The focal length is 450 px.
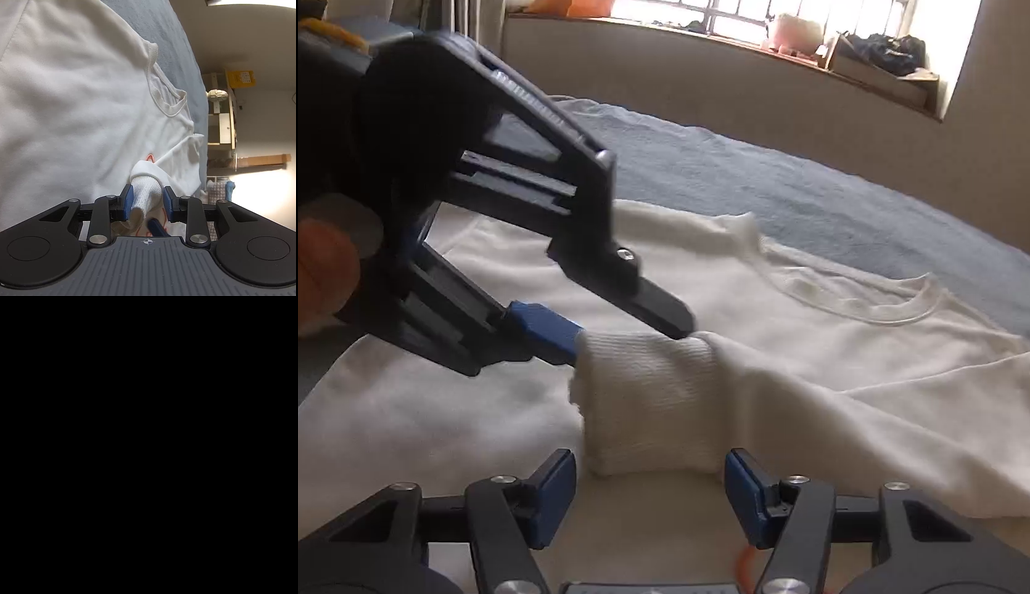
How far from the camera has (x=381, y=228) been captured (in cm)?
14.5

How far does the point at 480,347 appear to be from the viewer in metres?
0.18

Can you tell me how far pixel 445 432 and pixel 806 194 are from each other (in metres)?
0.48

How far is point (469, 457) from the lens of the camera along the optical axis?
171mm

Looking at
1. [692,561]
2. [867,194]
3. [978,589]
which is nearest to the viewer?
[978,589]

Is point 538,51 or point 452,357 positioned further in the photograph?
point 538,51

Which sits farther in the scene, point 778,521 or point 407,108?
point 407,108

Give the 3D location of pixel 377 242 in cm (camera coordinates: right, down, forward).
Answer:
(-10.4, -2.3, 14.6)

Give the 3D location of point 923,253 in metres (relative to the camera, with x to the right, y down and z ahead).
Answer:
(0.297, -0.057, 0.473)

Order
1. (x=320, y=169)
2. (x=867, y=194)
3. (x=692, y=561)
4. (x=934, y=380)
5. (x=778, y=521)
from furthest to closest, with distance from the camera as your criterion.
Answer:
(x=867, y=194) → (x=934, y=380) → (x=692, y=561) → (x=320, y=169) → (x=778, y=521)

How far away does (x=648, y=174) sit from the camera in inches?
18.96

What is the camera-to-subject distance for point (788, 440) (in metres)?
0.17

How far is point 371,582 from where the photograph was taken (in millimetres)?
47

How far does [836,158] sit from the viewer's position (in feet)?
3.99

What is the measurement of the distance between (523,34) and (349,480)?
1.47 meters

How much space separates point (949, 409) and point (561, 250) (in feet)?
0.81

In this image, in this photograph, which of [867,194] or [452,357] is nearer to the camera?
[452,357]

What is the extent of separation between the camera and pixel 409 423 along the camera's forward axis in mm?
178

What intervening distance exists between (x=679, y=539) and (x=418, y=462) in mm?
111

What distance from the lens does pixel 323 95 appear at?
4.35 inches

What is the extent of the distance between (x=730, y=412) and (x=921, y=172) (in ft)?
4.18

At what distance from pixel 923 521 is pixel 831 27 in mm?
1930

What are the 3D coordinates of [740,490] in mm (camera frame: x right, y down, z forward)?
(20, 50, 114)
